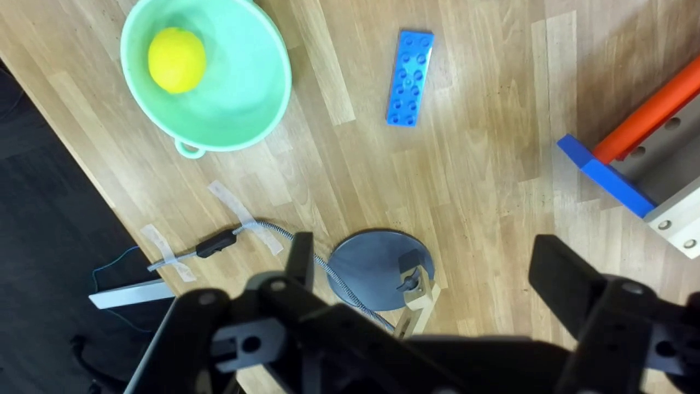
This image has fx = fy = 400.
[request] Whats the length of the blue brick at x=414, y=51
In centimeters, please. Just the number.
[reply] 9.5
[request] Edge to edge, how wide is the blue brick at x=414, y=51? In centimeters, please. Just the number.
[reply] 3.2
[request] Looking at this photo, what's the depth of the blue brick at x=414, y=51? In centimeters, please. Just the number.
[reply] 39.4
